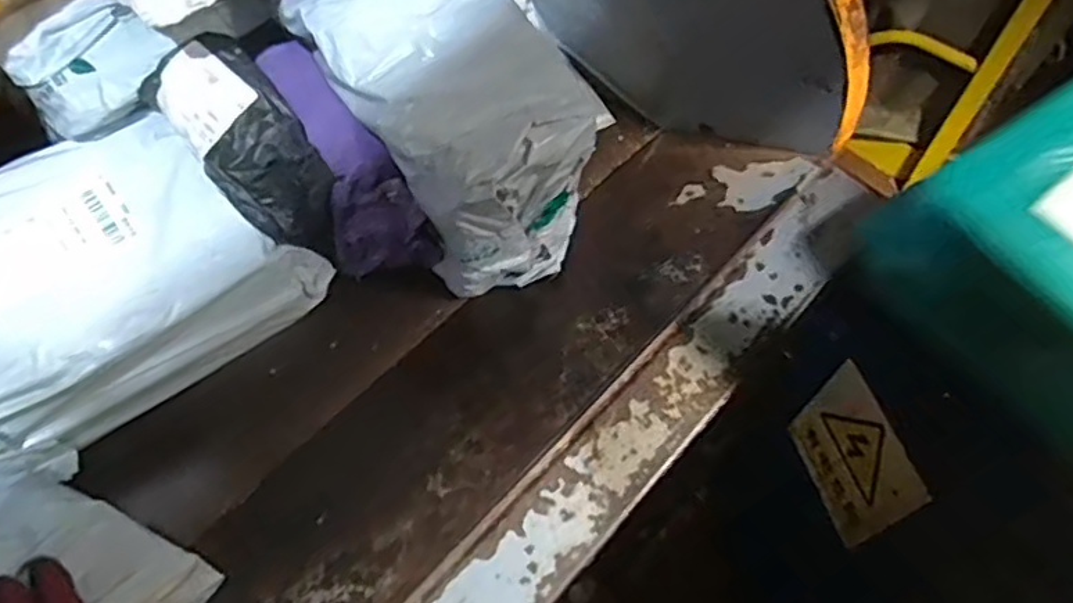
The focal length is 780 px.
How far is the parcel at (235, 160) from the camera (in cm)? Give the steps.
Edges: (164, 61), (336, 264)
True size ≈ 21.7 cm
Apparent size = √((336 − 164)² + (264 − 61)²) = 266 px
Depth = focal length × true size ÷ apparent size = 780 × 21.7 ÷ 266 = 63.6 cm
